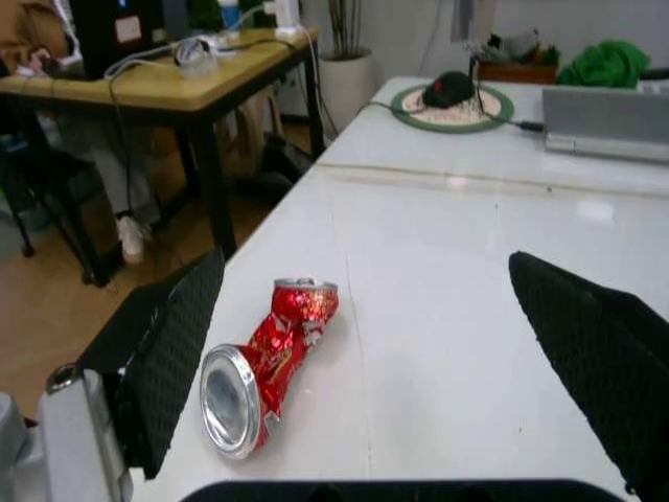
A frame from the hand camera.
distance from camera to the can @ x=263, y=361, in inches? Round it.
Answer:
about 9in
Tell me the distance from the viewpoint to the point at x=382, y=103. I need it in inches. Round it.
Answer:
about 24in
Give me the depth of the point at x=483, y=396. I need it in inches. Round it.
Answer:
about 9in
